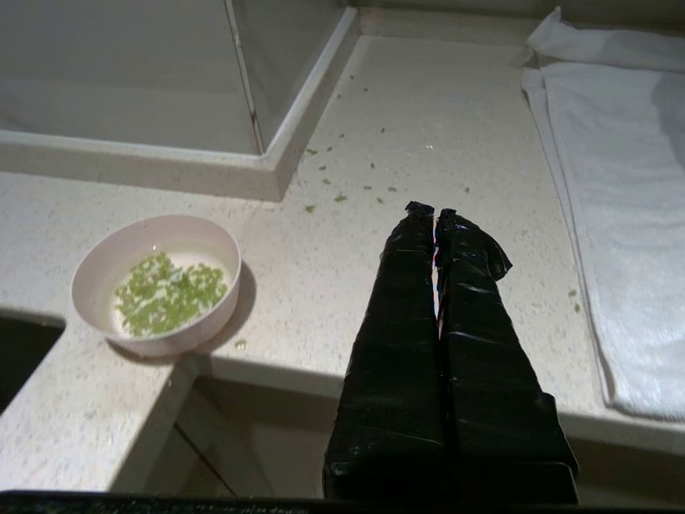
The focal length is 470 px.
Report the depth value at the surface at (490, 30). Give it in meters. 0.688 meters
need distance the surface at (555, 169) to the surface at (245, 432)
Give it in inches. 17.6 inches
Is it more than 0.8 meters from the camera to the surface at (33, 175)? no
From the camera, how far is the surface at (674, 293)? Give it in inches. 14.2 inches
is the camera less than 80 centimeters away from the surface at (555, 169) yes
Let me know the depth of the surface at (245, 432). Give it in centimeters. 52.4 centimeters
